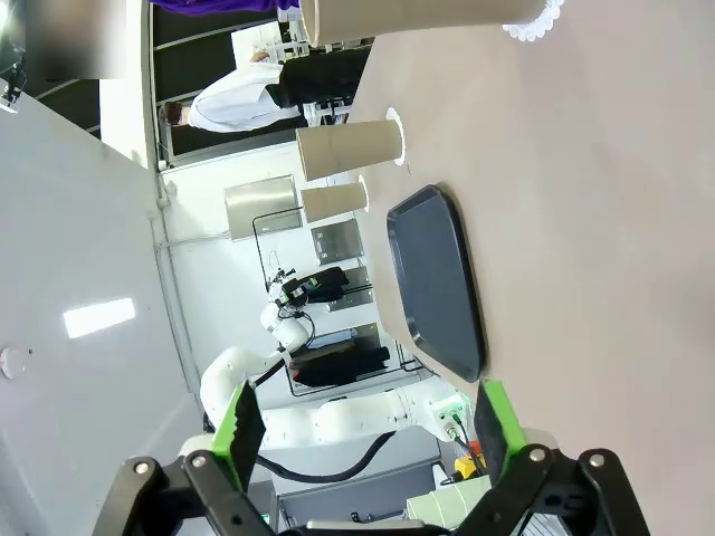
Operator: Give the depth of pixel (294,36) relative to the camera.
Robot: Pixel (294,36) appears at a camera distance of 2.9 m.
Operator: what depth is pixel (66,487) at
Robot: The image puts pixel (66,487) at a depth of 1.6 m.
Operator: How do pixel (173,97) and pixel (577,99) compare, which is closer to the camera?
Robot: Between pixel (173,97) and pixel (577,99), the one more in the foreground is pixel (577,99).
Operator: Depth ordering question: pixel (308,69) in front of pixel (610,444) relative to the camera? Return a boolean.
Robot: False
Operator: Using depth, how far is pixel (339,265) from pixel (173,97)?
Robot: Between pixel (339,265) and pixel (173,97), the distance is 2.8 m.
Operator: Say the depth of pixel (339,265).
Robot: Seen from the camera, pixel (339,265) lies at a depth of 4.4 m.
